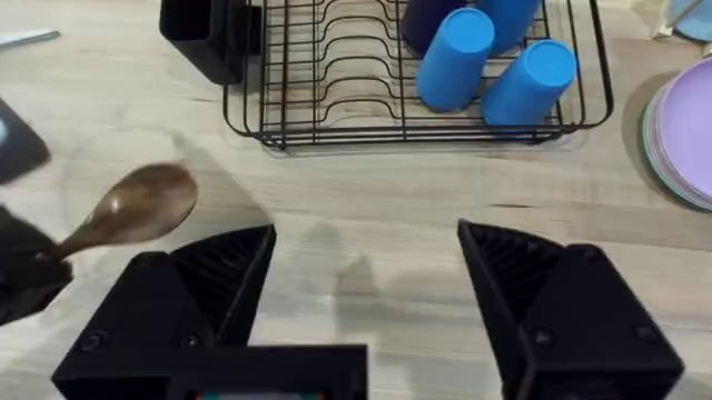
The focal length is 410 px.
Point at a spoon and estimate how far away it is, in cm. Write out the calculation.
Position in the image: (147, 205)
Edges: (103, 195), (138, 241)
Apparent size = sqrt((138 - 103)**2 + (241 - 195)**2) = 58 px
True size ~ 5.1 cm
Distance from the camera = focal length * true size / apparent size = 410 * 5.1 / 58 = 36.1 cm
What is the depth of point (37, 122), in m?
0.514
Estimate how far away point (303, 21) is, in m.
0.543
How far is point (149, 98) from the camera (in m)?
0.521
